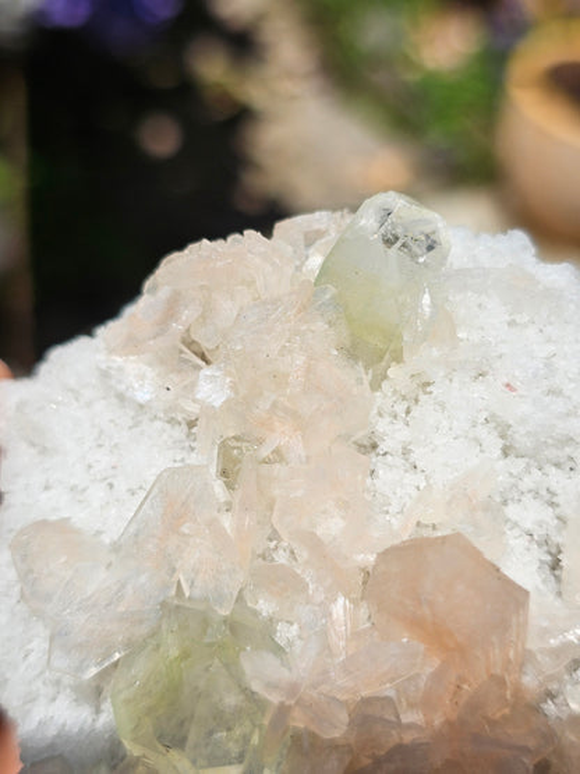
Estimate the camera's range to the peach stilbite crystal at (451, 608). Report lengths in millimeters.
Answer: Approximately 159 mm
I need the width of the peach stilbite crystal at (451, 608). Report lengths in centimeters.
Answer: Approximately 1.6 cm
